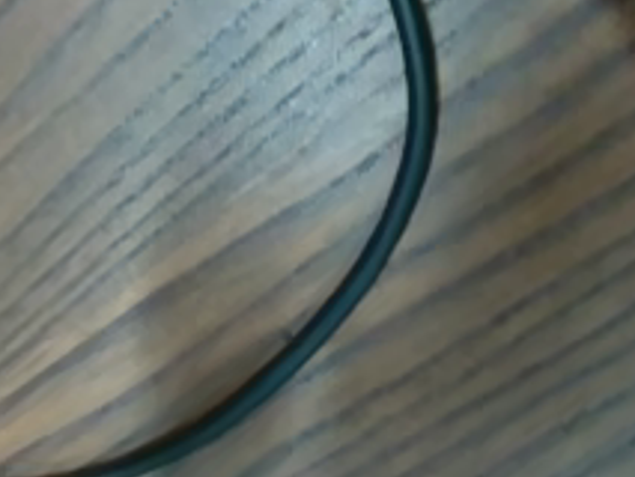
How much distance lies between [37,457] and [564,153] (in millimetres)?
114

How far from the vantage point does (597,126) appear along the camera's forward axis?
16.2cm

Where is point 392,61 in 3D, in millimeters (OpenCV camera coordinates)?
(12, -29, 164)

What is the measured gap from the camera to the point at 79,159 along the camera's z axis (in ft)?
0.574

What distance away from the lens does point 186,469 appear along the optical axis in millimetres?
181

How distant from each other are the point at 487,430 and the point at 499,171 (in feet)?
0.151

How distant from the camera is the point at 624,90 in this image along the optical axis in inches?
6.31

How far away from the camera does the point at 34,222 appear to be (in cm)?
17.8

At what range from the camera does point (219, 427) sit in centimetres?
17.8

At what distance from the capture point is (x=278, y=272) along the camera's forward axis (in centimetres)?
17.3

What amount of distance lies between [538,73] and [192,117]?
0.059 meters

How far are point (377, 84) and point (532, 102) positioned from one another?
2.6 cm

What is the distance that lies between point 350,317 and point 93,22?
0.226 ft

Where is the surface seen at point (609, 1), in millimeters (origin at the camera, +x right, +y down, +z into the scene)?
(47, -38, 158)

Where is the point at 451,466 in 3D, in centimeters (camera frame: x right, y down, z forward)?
(2.4, 4.1, 17.4)

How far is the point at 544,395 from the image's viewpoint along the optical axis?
0.169 metres

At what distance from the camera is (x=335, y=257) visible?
0.561 feet
